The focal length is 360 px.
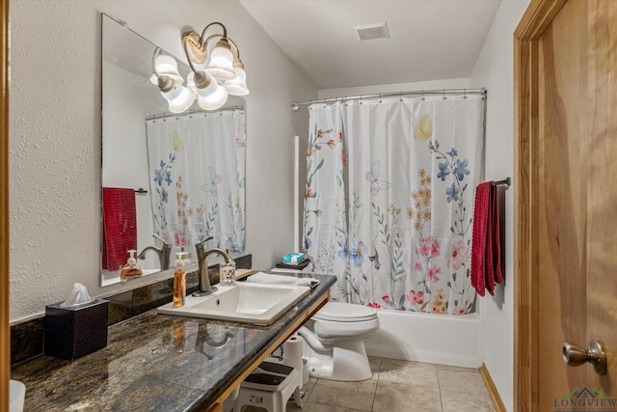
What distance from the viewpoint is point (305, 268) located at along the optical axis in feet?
9.26

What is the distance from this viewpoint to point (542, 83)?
1558mm

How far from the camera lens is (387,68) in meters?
3.24

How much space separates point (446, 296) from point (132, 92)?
2.48 m

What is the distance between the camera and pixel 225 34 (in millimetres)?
1765

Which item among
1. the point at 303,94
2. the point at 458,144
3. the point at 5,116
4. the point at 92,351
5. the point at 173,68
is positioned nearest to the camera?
the point at 5,116

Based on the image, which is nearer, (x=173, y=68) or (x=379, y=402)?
(x=173, y=68)

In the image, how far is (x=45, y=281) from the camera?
1.06 m

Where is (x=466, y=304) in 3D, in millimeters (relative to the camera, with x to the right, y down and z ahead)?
(1205, 751, 2746)

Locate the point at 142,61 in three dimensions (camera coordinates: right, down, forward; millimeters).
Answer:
(-669, -582, 1445)

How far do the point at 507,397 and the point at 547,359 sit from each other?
632 millimetres

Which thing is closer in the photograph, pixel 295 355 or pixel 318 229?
pixel 295 355

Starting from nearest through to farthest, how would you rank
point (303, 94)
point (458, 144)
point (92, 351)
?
point (92, 351), point (458, 144), point (303, 94)

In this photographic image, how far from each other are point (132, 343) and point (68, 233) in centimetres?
40

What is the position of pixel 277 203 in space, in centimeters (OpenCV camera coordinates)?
(-24, -2, 276)

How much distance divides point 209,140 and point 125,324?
101cm

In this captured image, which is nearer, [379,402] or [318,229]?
[379,402]

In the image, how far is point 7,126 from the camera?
37 centimetres

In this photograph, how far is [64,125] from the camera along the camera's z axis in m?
1.11

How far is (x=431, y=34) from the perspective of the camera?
2.58m

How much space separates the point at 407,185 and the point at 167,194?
1.85 metres

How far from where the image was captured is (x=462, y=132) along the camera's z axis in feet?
8.83

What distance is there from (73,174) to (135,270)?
17.2 inches
